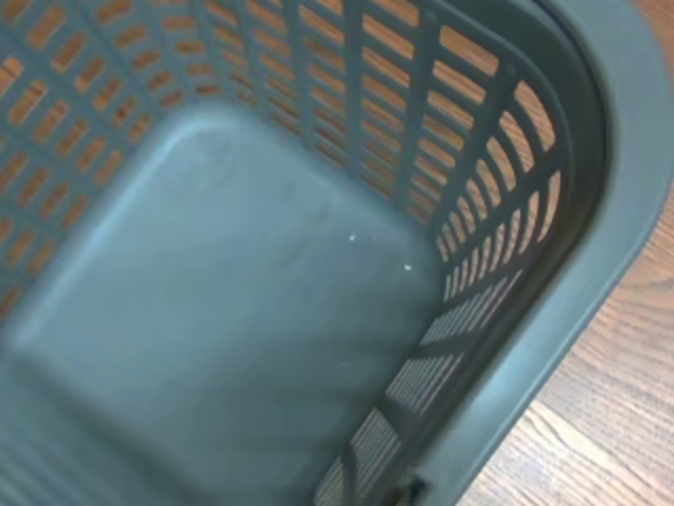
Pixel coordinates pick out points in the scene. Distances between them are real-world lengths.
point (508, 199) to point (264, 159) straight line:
8.8 in
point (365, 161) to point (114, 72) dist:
6.1 in
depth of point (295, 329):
17.9 in
